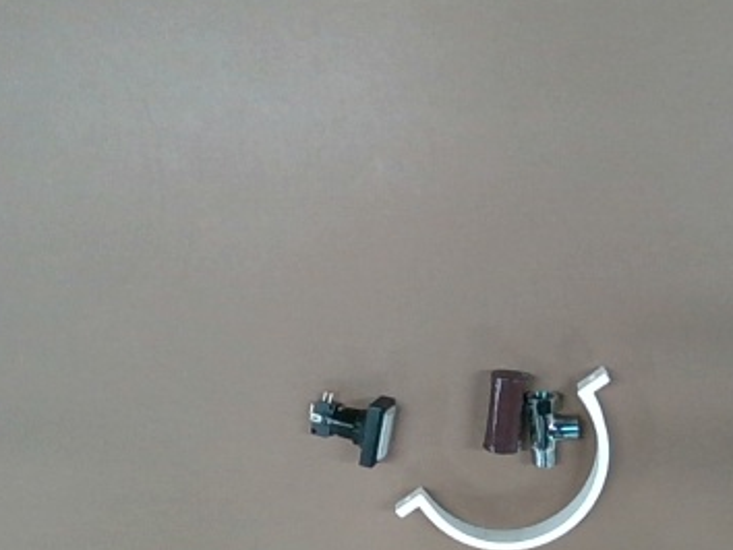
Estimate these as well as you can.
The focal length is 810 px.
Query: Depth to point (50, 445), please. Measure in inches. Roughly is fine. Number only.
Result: 27
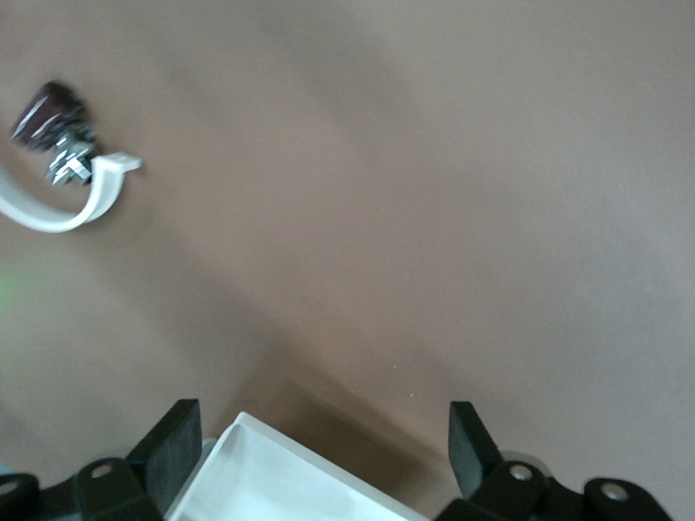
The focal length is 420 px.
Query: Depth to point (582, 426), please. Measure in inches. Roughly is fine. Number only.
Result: 15
